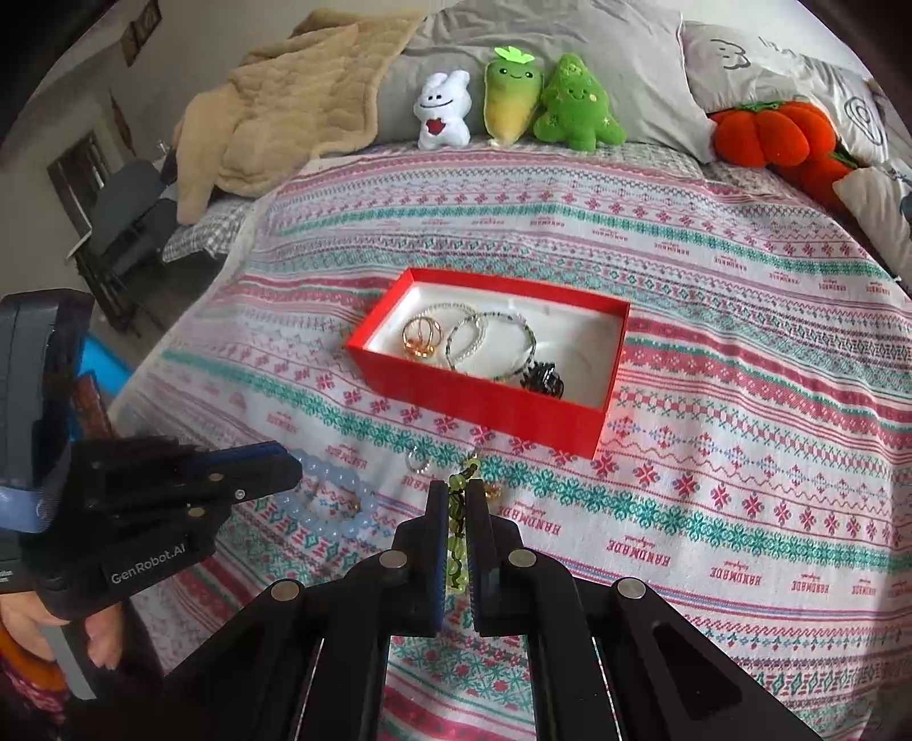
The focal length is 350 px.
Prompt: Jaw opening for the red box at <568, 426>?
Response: 4.3 inches.

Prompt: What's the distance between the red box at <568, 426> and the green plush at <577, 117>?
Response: 22.5 inches.

